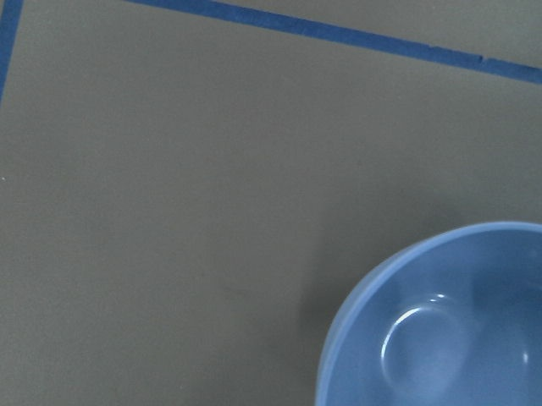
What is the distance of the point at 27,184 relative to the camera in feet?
0.685

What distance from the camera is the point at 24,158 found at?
0.686 feet

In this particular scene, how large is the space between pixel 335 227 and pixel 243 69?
102 mm

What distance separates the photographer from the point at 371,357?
8.02 inches

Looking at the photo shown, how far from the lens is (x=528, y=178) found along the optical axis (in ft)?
0.746

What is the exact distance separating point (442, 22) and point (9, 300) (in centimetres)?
28.5

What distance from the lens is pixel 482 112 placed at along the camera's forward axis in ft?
0.746

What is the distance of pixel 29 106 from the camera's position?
210 mm

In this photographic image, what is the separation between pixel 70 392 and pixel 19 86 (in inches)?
6.51

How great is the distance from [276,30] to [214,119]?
0.061m

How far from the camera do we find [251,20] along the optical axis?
0.220 m

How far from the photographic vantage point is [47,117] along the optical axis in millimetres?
211

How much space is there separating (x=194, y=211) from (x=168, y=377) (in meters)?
0.090

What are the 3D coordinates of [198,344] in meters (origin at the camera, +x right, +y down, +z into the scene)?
(-0.039, 0.076, 0.212)

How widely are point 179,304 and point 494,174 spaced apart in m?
0.193

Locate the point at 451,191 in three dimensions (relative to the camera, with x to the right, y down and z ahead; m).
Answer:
(0.103, -0.008, 0.224)

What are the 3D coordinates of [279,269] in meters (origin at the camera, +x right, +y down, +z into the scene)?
(0.005, 0.036, 0.216)

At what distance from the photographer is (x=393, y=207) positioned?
22.1 centimetres
